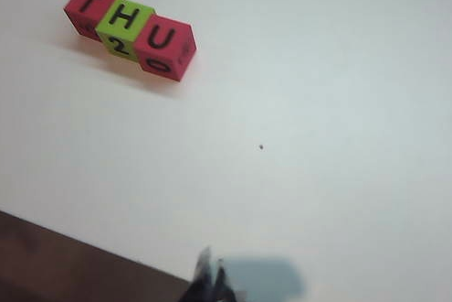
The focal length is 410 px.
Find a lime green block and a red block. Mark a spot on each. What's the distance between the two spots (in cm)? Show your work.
Lime green block: pixel (124, 19), depth ≈ 48.0 cm
Red block: pixel (88, 5), depth ≈ 49.0 cm
Difference in the image plane ≈ 4.9 cm
Depth difference = 49.0 - 48.0 = 1.0 cm
Distance = √(difference in the image plane² + depth difference²) = √(4.9² + 1.0²) = 5.0 cm
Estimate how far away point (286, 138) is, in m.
0.464
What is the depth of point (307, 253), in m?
0.410
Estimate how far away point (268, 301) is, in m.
0.392
